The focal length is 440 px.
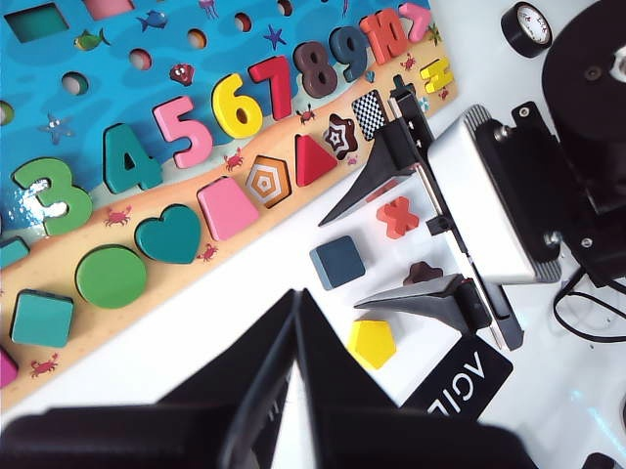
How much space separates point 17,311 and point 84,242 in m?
0.04

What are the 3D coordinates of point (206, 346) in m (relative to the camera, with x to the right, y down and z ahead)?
(-0.070, 0.068, 0.271)

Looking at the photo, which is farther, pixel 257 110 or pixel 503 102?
pixel 503 102

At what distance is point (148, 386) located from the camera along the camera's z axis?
0.25 meters

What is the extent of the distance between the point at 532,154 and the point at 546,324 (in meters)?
0.35

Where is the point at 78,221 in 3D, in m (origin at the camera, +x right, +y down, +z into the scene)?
(-0.127, -0.007, 0.234)

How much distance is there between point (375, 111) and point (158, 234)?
7.94 inches

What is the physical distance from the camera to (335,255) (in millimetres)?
314

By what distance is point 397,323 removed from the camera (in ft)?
1.12

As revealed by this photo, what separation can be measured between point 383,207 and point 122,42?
0.21 meters

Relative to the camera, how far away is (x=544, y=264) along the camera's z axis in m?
0.17

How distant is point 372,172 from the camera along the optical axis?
0.886 feet

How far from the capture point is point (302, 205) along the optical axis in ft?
1.04

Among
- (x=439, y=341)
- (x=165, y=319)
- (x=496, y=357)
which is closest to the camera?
(x=165, y=319)

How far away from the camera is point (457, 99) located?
434 millimetres

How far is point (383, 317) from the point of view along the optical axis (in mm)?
335

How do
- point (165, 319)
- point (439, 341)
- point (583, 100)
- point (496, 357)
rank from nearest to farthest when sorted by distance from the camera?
1. point (583, 100)
2. point (165, 319)
3. point (439, 341)
4. point (496, 357)

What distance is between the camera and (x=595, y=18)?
0.17m

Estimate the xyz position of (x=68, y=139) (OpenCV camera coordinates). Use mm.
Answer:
(-133, -51, 235)

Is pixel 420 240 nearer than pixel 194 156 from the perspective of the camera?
No

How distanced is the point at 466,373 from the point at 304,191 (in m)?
0.23

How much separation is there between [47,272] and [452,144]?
0.21 meters

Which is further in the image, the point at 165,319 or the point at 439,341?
the point at 439,341
